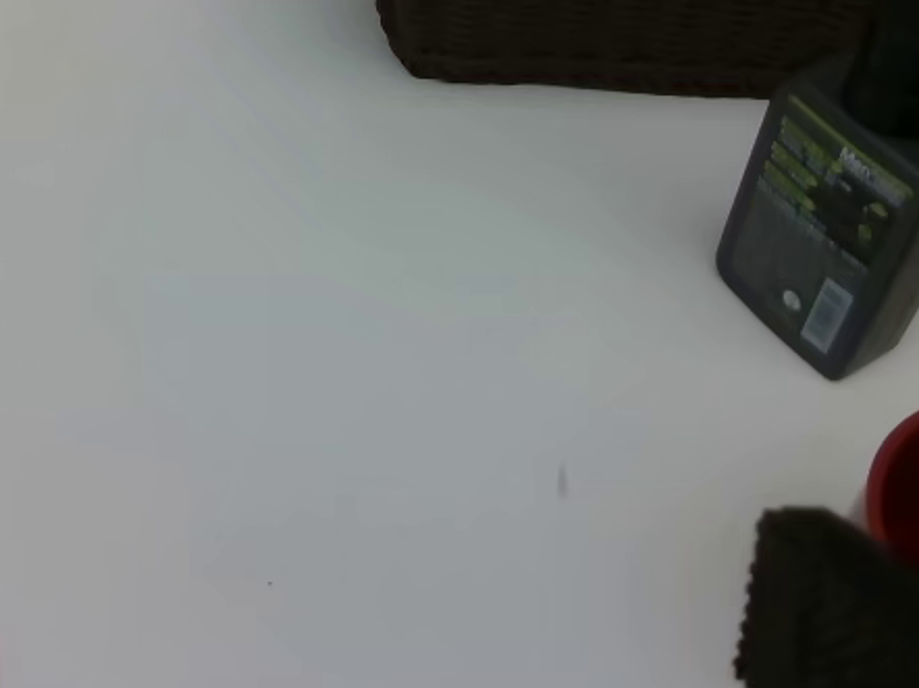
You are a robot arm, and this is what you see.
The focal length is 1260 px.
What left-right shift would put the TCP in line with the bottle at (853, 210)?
It comes to 16.5 cm right.
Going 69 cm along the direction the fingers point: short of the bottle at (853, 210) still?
no
